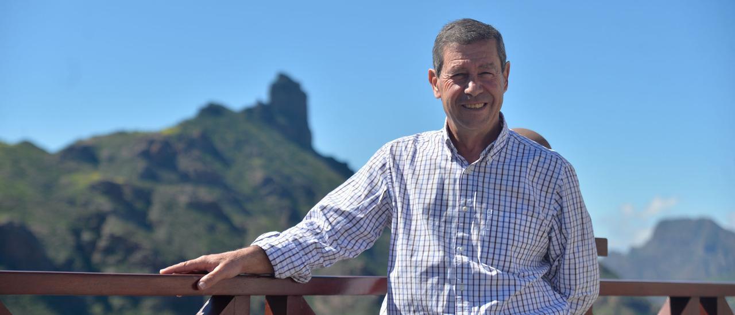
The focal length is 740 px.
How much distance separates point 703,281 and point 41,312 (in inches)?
1775

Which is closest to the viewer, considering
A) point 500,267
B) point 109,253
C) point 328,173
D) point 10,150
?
point 500,267

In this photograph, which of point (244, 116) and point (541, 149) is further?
point (244, 116)

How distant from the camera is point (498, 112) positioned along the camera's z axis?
2.06m

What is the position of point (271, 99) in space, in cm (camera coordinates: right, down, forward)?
(-1015, -619, 7881)

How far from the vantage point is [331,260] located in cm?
214

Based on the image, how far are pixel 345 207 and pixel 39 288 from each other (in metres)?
0.85

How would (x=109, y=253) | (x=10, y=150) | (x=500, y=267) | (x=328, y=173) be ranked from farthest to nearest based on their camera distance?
(x=328, y=173)
(x=10, y=150)
(x=109, y=253)
(x=500, y=267)

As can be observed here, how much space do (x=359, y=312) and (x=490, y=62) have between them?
167 ft

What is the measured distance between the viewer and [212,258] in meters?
1.92

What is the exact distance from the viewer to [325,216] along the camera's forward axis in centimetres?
216

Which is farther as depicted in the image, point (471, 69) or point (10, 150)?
point (10, 150)

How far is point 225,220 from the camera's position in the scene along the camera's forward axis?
5962 centimetres

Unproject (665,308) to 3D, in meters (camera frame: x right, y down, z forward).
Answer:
(1.22, 0.62, 3.05)

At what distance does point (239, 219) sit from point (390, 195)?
60235 millimetres

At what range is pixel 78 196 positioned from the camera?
53.2 meters

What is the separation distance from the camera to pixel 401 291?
80.0 inches

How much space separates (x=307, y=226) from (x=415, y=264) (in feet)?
1.11

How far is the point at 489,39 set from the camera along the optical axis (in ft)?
6.65

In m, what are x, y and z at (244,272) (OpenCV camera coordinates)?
(-0.33, 0.31, 1.97)

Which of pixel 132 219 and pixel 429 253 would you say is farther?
pixel 132 219

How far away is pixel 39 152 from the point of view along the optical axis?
2387 inches

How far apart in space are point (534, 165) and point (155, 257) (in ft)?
170
